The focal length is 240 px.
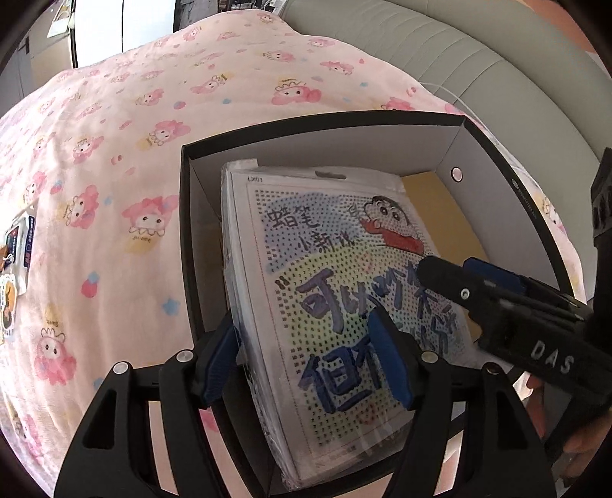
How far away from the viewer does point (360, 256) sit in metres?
0.14

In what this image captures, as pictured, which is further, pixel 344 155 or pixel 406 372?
pixel 344 155

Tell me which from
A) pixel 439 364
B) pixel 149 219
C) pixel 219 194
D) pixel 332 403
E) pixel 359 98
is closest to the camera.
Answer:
pixel 439 364

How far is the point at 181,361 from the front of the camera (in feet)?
0.23

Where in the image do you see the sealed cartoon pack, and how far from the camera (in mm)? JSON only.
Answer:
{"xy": [344, 276], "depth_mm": 128}

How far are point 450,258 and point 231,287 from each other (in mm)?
218

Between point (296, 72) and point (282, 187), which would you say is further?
point (296, 72)

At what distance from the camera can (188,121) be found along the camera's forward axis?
13.06 inches

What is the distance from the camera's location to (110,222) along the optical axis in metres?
0.23

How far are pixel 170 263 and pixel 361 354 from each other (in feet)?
0.68

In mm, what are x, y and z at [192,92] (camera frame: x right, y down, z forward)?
(-238, -333, 374)

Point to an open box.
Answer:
[508, 184]

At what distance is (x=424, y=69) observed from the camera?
35.3cm

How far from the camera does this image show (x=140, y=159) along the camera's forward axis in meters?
0.29

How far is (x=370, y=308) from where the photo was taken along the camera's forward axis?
4.88 inches

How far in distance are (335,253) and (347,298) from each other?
0.088 feet

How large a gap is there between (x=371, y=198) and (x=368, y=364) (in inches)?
4.58

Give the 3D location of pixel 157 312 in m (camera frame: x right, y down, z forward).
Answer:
(-0.145, 0.062, 0.193)

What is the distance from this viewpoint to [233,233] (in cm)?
11.7
